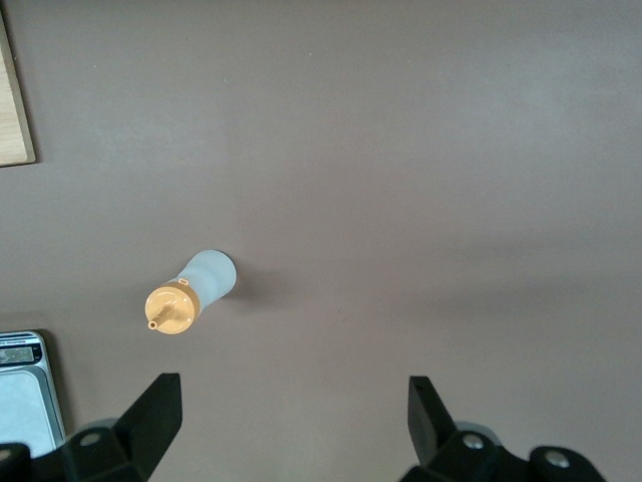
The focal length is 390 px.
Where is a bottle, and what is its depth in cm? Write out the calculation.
Location: (173, 306)
Endpoints: (175, 277), (202, 308)
Apparent span = sqrt((202 - 175)**2 + (308 - 277)**2) = 41 px
Real span ~ 4.6 cm
Distance from the camera = focal length * real span / apparent span = 390 * 4.6 / 41 = 43.8 cm
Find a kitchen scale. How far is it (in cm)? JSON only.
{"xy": [30, 411], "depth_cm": 56.7}
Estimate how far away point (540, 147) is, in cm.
52.4
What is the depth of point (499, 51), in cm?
50.3
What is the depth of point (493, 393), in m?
0.59
